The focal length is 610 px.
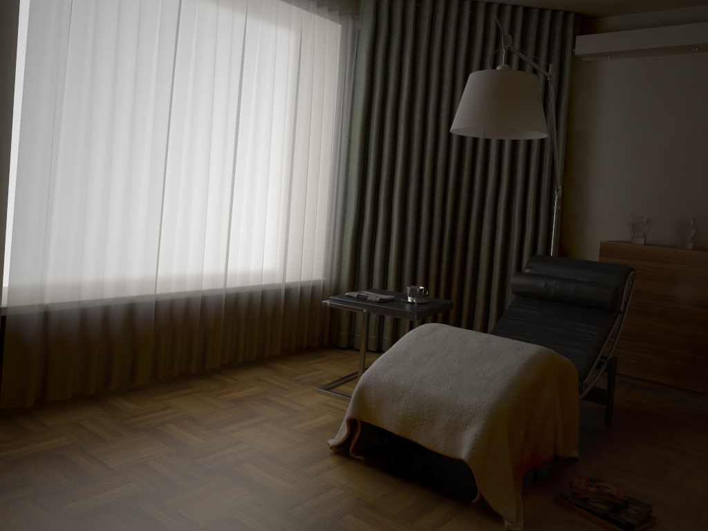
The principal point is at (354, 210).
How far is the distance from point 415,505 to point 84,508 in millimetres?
1104

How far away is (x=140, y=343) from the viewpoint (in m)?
3.07

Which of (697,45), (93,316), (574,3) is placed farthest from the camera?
(574,3)

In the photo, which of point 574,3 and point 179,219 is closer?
point 179,219

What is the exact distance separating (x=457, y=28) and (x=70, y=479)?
11.5 ft

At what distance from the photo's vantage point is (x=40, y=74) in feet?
8.65

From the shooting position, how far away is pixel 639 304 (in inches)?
148

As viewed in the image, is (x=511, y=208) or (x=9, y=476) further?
(x=511, y=208)

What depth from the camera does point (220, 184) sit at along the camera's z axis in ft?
11.1

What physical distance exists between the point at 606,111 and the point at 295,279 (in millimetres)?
2490

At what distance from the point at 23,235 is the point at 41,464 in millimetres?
954

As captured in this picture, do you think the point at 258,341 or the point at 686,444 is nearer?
the point at 686,444

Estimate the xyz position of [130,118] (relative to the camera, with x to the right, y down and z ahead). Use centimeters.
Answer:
(-108, -45, 296)

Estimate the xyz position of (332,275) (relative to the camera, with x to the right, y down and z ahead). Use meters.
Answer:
(-0.15, 0.44, 4.17)

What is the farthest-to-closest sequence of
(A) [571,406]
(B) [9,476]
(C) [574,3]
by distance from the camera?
(C) [574,3], (A) [571,406], (B) [9,476]

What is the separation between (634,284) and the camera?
11.1 feet

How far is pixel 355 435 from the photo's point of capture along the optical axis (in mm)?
2468

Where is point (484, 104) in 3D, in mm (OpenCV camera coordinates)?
(576, -468, 2701)

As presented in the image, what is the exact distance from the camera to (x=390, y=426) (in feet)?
7.61

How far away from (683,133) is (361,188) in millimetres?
2159

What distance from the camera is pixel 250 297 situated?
3.67 m

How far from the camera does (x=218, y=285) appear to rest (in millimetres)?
3434

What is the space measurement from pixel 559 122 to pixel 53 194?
10.7 feet
